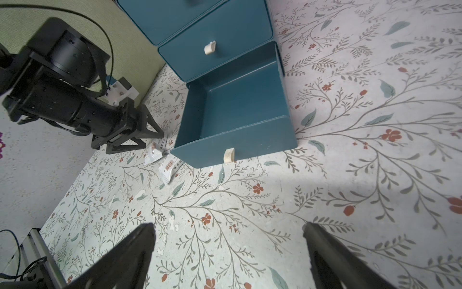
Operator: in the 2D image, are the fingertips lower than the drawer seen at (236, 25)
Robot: yes
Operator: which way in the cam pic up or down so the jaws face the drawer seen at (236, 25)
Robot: up
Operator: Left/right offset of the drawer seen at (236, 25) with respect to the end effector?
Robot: right by 0.9 cm
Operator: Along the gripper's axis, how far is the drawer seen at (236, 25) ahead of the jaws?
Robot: 22.7 cm
